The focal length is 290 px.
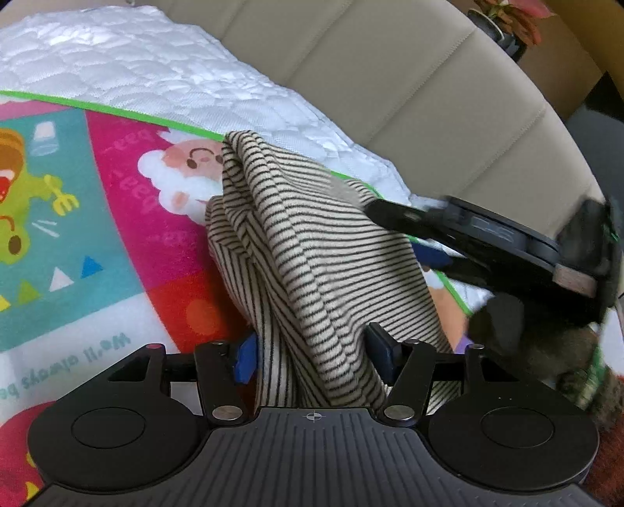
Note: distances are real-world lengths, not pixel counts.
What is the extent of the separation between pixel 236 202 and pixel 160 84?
26.5 cm

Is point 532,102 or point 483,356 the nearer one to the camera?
point 483,356

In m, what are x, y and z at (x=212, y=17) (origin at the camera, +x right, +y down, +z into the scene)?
(-0.203, -0.482, 0.411)

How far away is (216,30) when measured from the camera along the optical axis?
42.6 centimetres

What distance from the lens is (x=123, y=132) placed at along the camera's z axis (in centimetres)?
19.4

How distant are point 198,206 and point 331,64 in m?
0.383

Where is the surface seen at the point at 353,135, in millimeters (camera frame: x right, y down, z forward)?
(70, -213, 477)

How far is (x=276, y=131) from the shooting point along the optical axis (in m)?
0.344

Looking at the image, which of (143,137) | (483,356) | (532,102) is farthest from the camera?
(532,102)

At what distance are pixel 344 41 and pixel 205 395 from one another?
52.2 cm

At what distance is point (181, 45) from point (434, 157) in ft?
1.582

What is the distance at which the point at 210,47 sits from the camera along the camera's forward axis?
1.337 feet

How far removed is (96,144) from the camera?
0.171 meters

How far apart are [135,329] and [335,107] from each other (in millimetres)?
463

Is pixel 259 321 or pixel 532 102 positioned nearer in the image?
pixel 259 321

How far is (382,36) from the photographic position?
1.210 ft

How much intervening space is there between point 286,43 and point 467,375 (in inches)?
21.58

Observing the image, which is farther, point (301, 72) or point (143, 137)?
point (301, 72)

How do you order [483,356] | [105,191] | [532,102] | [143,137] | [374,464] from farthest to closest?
[532,102] → [143,137] → [105,191] → [483,356] → [374,464]

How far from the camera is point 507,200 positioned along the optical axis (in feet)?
1.441

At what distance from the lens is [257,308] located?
131 millimetres

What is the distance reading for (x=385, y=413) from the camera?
0.061 m

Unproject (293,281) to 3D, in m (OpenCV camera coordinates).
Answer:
(-0.008, 0.010, 0.110)
